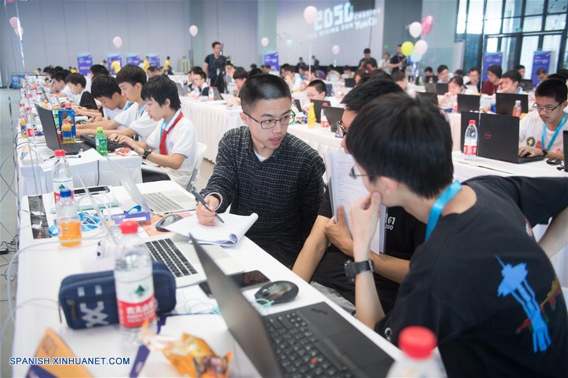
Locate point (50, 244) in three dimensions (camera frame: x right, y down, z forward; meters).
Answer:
(-0.81, 0.19, 1.50)

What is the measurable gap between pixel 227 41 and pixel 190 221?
57.4 feet

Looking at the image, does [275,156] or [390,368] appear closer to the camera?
[390,368]

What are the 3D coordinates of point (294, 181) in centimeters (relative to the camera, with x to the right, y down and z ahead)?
(5, -3, 194)

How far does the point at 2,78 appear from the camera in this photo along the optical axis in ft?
7.86

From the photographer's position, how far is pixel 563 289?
1885mm

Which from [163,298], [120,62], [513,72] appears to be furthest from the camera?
[120,62]

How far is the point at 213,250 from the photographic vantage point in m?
1.46

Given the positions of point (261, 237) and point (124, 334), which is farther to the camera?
point (261, 237)

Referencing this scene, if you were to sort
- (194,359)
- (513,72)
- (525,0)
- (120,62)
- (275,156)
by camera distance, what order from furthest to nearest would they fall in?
(120,62), (525,0), (513,72), (275,156), (194,359)

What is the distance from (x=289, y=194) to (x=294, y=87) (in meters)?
7.83

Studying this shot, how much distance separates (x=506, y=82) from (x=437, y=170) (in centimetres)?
627

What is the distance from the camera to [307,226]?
2.05 metres

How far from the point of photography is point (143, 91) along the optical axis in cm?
300

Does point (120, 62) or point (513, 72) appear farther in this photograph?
point (120, 62)

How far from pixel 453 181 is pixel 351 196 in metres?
0.52

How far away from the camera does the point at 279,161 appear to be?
1.94 meters

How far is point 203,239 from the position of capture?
150cm

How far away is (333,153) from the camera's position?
58.2 inches

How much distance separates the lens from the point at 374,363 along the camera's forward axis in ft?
2.89

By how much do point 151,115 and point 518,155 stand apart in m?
2.60

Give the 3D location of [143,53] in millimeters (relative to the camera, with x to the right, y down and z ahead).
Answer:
(-5474, -5254, 16672)

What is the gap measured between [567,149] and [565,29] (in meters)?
9.31
